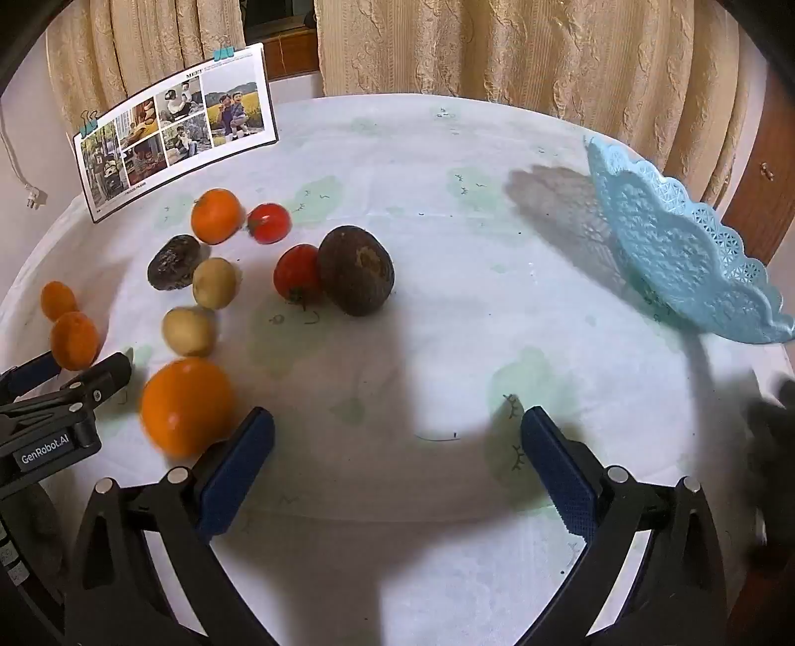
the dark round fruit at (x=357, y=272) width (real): 3.9 cm
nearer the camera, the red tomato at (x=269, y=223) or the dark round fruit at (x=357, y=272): The dark round fruit
